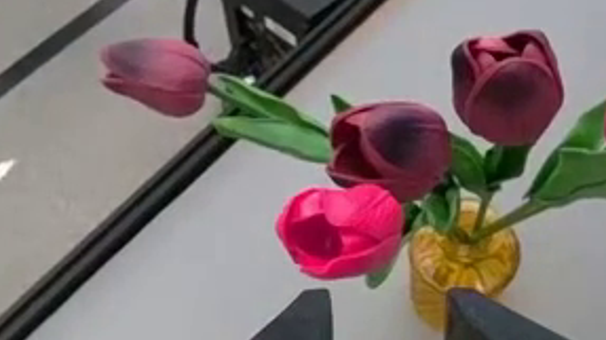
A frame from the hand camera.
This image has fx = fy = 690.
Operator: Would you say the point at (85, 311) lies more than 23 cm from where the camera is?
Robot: yes
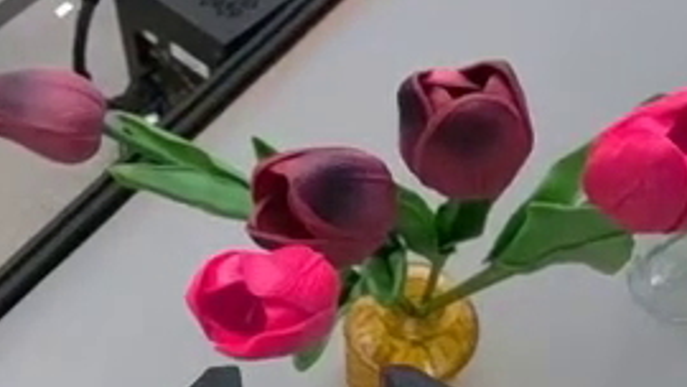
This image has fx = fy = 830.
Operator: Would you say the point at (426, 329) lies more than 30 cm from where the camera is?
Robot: yes
